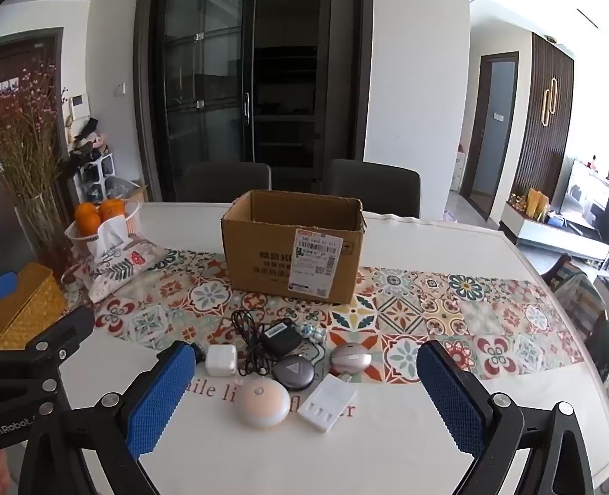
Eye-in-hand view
Input: distance camera the table at [302, 467]
Give it in meters. Leave out the unit.
Output: 0.24
Input: Which is closer to the camera if you compare the pale round light at [263, 402] and the open cardboard box at [295, 249]?
Output: pale round light
Input: what depth is the white flat holder at [328, 406] at
Give it in meters. Leave out the unit.
Output: 0.30
Input: What's farther from the viewpoint: pixel [376, 292] or the grey round disc at [293, 371]?
Output: pixel [376, 292]
